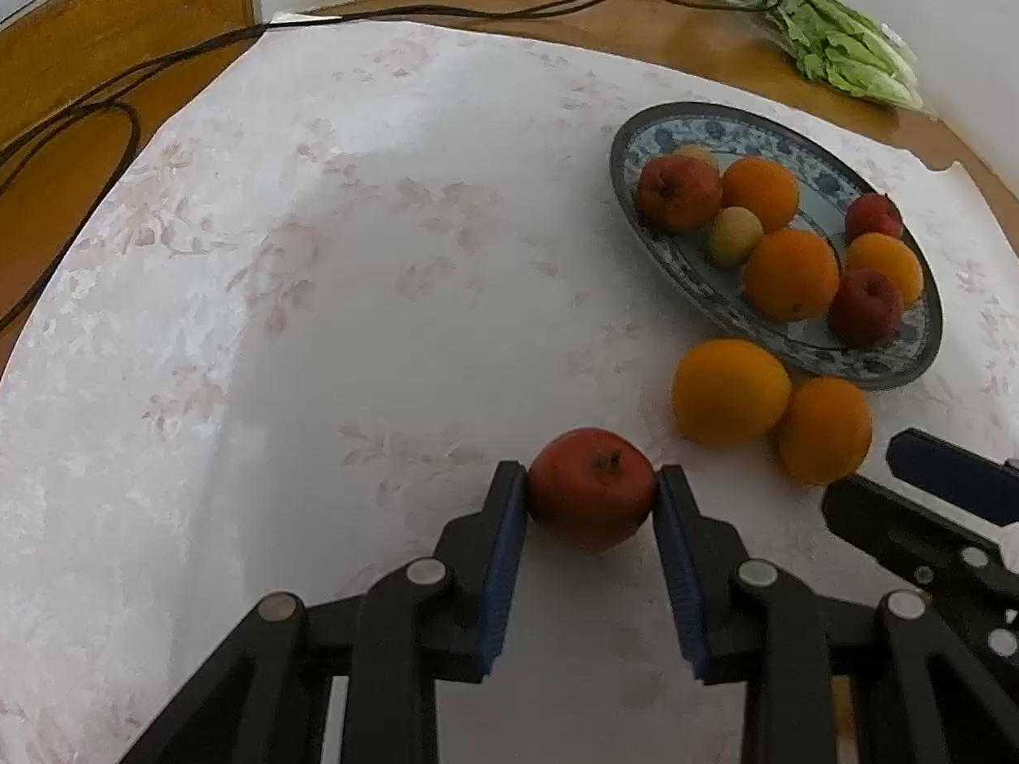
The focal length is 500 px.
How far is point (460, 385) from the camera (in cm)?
14.4
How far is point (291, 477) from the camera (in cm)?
11.5
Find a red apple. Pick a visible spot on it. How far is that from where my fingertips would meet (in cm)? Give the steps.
Where the fingertips would meet: pixel (583, 479), depth ~ 13.1 cm
Red apple: pixel (592, 490), depth ~ 10.4 cm
Forward = object depth - fingertip depth = 10.4 - 13.1 = -2.7 cm
Right of the fingertips ~ 0.2 cm
Down from the fingertips ~ -0.5 cm
Distance = sqrt(forward**2 + right**2 + down**2) = sqrt((-2.7)**2 + 0.2**2 + (-0.5)**2) = 2.8 cm
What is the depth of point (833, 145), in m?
0.308
